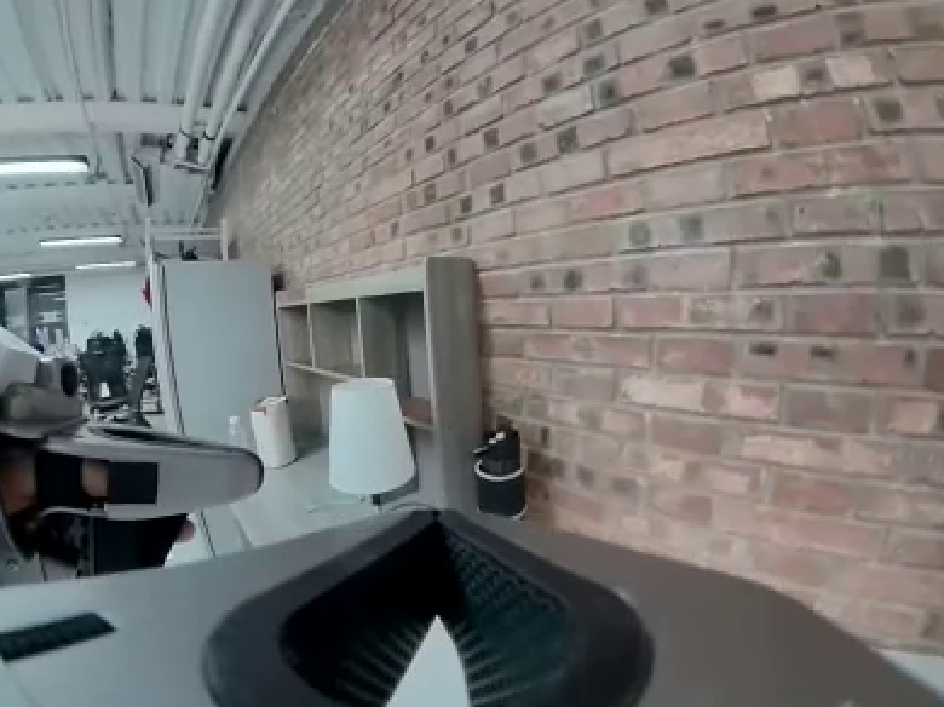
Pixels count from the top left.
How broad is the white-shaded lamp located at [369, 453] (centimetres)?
13.3 cm
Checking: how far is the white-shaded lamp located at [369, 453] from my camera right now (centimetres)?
59.1 cm
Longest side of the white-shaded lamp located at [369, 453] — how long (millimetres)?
199 mm
